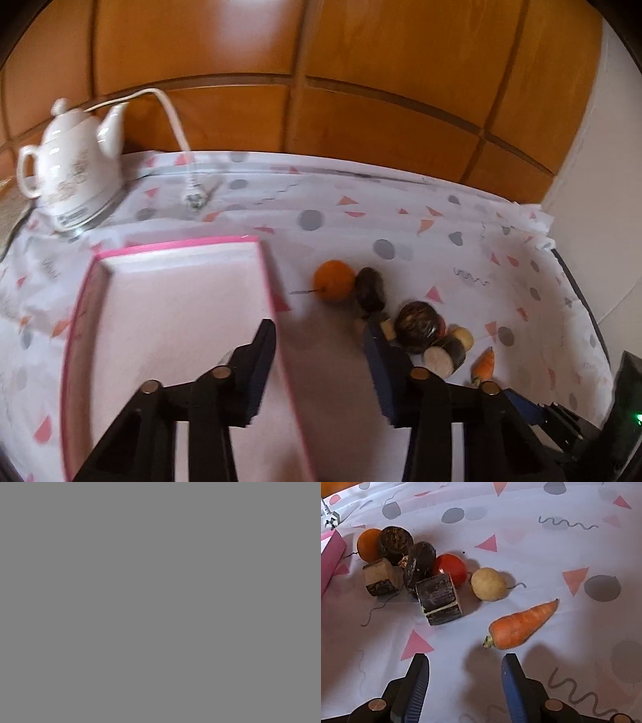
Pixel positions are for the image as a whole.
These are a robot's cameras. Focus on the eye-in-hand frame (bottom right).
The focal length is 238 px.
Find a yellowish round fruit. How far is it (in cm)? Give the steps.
Pixel: (488, 584)
Edge pixels: (471, 584), (507, 584)
Size in pixels = 507 − 471 = 36 px
True size ≈ 2.7 cm
Depth = focal length × true size ÷ size in pixels = 238 × 2.7 ÷ 36 = 17.9 cm
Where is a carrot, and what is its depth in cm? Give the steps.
Pixel: (522, 623)
Edge pixels: (521, 611), (530, 636)
Size in pixels = √((530 − 521)² + (636 − 611)²) = 27 px
True size ≈ 1.8 cm
Depth = focal length × true size ÷ size in pixels = 238 × 1.8 ÷ 27 = 15.9 cm
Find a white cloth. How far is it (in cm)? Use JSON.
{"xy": [624, 520], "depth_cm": 21.3}
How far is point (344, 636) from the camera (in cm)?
19.2
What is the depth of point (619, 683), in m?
0.12
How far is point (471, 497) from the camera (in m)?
0.30
